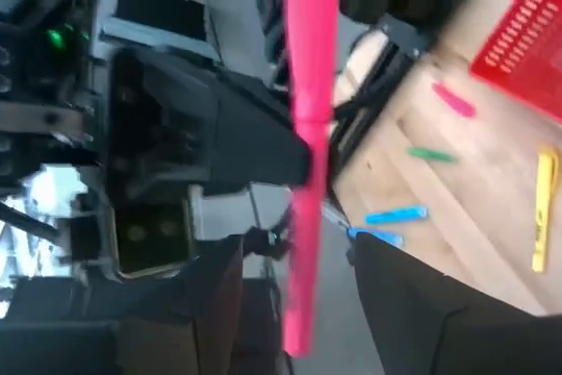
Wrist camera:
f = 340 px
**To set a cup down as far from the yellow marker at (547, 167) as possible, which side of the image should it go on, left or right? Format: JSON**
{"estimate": "left"}

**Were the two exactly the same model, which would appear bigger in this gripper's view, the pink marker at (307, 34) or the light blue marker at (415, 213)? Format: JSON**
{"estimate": "the pink marker"}

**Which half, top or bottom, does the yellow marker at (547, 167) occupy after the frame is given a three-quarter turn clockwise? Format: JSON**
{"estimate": "top"}

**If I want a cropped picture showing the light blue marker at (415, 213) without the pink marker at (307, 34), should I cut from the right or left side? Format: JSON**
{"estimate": "left"}

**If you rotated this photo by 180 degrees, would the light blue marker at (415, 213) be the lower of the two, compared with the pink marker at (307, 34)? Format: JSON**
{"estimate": "no"}

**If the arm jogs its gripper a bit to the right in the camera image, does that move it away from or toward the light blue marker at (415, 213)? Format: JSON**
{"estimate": "toward"}

